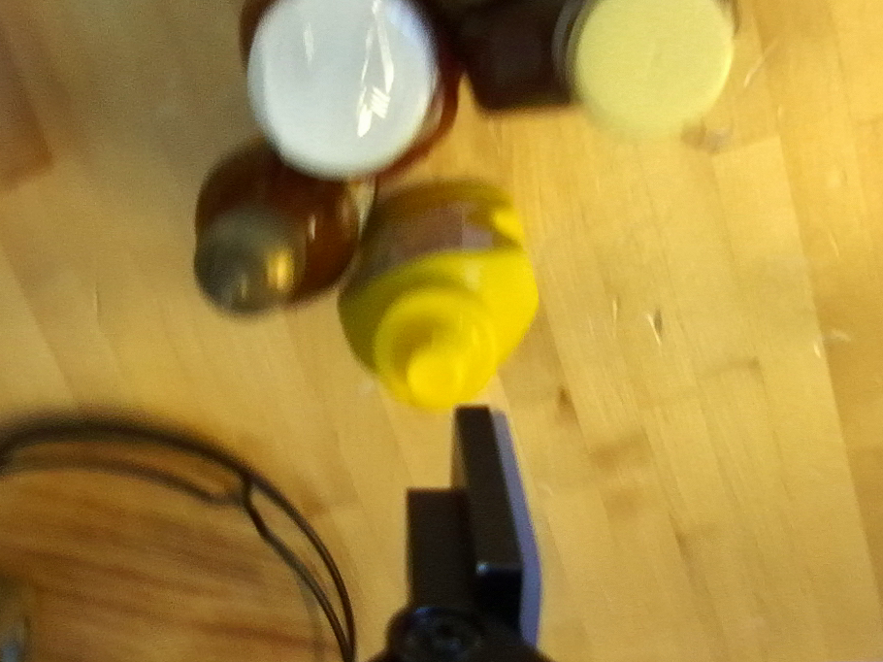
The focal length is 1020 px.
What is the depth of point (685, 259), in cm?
44.5
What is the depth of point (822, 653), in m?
0.514
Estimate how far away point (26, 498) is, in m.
0.485
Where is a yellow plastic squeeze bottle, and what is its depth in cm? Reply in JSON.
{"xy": [439, 297], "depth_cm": 32.0}
